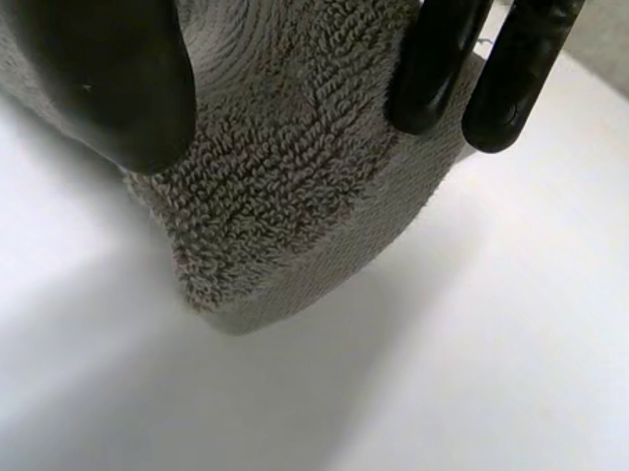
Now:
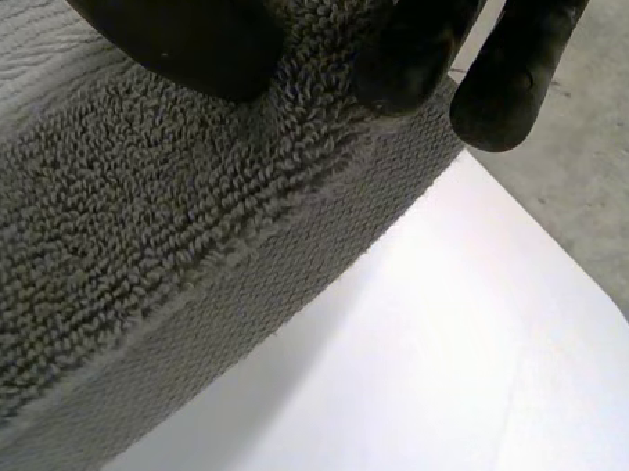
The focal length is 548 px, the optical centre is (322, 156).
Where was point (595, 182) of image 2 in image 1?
out of view
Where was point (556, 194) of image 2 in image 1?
out of view
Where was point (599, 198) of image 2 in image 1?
out of view
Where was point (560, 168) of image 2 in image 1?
out of view
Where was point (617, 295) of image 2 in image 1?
out of view
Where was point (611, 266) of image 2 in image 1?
out of view
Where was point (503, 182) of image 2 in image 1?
out of view
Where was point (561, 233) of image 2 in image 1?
out of view
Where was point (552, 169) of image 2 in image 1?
out of view
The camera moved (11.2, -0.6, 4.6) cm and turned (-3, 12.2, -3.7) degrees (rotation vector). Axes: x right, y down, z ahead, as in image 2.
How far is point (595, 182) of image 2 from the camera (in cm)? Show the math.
Match in image 1: out of view, so can't triangulate
Depth by eye ≈ 54.9 cm
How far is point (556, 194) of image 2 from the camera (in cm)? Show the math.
Match in image 1: out of view, so can't triangulate
Depth by eye ≈ 57.2 cm
